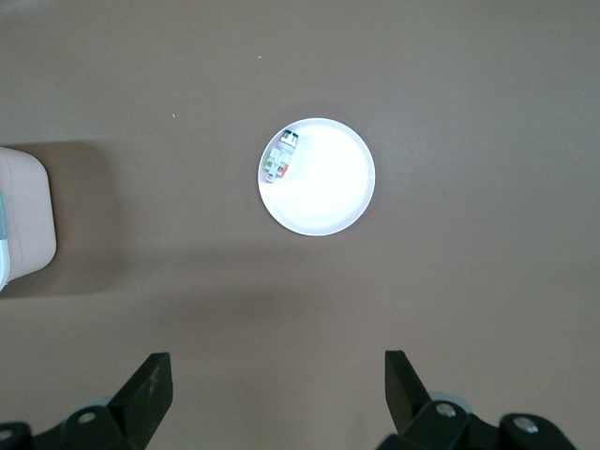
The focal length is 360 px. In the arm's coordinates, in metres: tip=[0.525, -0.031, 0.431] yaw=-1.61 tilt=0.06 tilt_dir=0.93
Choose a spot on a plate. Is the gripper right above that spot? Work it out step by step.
Plate: at (323, 192)
Where the gripper would land: (307, 241)
Offset right in the picture ≈ 0.028 m
Offset up in the picture ≈ 0.079 m
Picture right, in the arm's axes = (cos(yaw), sin(yaw)) = (cos(-1.61), sin(-1.61)) = (-0.039, -0.999)
Picture up, in the arm's axes = (-sin(yaw), cos(yaw)) = (0.999, -0.039)
Move = offset right × picture right + offset up × picture up = 0.028 × (-0.039, -0.999) + 0.079 × (0.999, -0.039) = (0.078, -0.031) m
Target = tip + move = (0.525, -0.031) + (0.078, -0.031) = (0.603, -0.062) m
Length of the move = √(0.078² + (-0.031)²) = 0.084 m
Lined up (within 0.02 m)? 0.084 ≥ 0.02, so no
